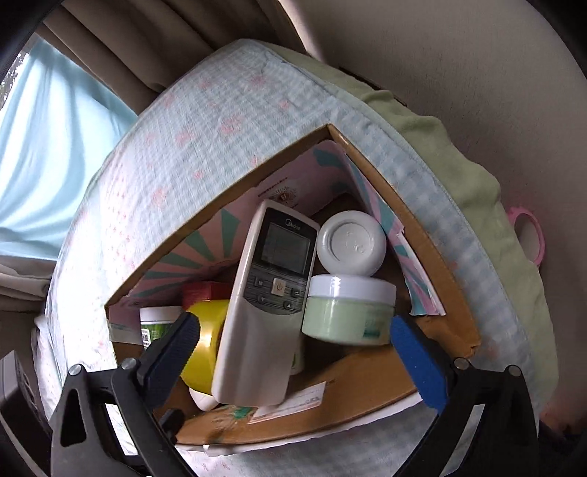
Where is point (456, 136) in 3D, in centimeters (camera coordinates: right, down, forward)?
(32.0, -22.5, 31.4)

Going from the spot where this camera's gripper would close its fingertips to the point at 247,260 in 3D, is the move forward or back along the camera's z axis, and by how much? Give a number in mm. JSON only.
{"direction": "forward", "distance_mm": 21}

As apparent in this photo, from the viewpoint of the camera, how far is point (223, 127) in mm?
307

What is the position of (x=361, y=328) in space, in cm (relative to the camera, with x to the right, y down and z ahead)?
(4.3, 5.1, 13.5)

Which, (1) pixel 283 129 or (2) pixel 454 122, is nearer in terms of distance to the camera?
(1) pixel 283 129

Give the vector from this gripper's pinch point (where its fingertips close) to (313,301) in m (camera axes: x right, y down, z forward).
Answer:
(0.013, 0.000, 0.027)

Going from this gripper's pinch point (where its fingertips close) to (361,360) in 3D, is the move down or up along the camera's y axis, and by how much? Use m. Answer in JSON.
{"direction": "down", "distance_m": 0.049}

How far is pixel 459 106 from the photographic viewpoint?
25.3 cm

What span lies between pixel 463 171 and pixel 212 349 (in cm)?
30.6

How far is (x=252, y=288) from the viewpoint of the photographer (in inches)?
5.83

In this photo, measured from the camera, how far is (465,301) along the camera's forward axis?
0.278ft

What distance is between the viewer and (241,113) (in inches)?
11.85

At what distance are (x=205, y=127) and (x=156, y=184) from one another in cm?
13.4

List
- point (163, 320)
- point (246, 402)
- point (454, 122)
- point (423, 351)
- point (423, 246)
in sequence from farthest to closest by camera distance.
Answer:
point (454, 122)
point (163, 320)
point (246, 402)
point (423, 246)
point (423, 351)

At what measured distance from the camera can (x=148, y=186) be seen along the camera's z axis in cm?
35.0

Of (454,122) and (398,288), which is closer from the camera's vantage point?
(398,288)

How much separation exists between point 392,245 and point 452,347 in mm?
89

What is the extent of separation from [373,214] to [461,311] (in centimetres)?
10.2

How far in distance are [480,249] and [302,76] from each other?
33.4 centimetres

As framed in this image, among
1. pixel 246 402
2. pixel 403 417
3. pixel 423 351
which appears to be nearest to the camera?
pixel 423 351

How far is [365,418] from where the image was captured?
0.092m

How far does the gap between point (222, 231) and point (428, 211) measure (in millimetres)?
190

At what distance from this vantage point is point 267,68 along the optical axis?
311mm

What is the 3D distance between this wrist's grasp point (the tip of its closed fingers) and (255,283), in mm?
37

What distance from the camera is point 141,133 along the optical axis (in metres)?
0.418

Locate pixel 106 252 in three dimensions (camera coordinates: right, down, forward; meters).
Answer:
(-0.424, 0.004, 0.378)

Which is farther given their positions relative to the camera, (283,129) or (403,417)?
(283,129)
